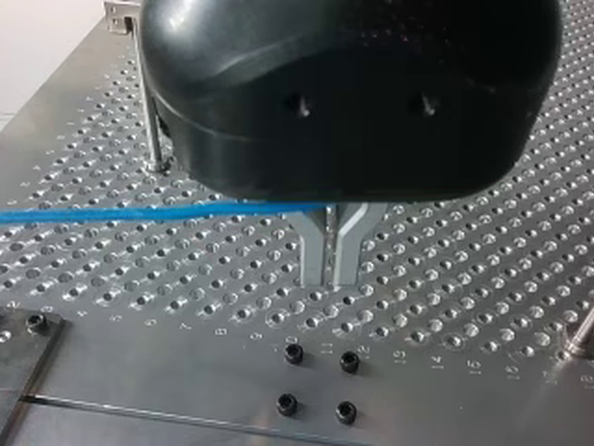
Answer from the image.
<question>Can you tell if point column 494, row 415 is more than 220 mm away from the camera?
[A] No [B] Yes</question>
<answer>B</answer>
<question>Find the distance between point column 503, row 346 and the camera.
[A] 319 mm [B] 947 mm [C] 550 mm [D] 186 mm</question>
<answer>A</answer>
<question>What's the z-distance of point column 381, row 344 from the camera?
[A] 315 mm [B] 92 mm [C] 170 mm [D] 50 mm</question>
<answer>A</answer>
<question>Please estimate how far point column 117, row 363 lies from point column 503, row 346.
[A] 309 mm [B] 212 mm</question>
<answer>B</answer>
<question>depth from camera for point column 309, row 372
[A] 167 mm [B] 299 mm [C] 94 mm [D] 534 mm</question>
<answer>B</answer>
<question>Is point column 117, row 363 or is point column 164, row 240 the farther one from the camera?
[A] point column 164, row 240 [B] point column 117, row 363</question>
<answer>A</answer>
